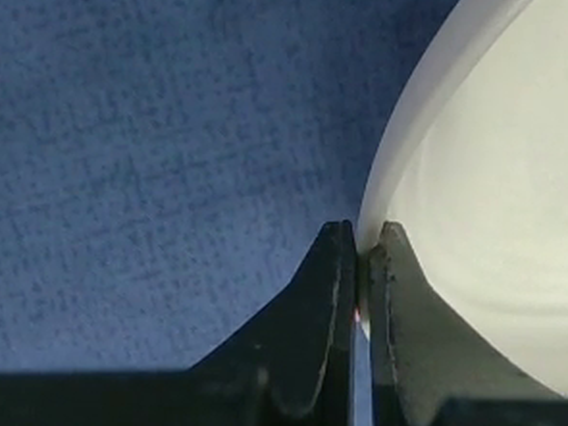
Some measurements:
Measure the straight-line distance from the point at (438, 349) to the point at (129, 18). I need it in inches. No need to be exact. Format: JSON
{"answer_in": 4}
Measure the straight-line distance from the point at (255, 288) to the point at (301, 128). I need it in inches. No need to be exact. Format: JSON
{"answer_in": 2}
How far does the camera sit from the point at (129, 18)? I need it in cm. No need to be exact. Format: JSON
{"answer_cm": 15}
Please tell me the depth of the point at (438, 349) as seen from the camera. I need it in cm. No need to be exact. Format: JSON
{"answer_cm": 8}
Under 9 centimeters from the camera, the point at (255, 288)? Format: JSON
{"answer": false}
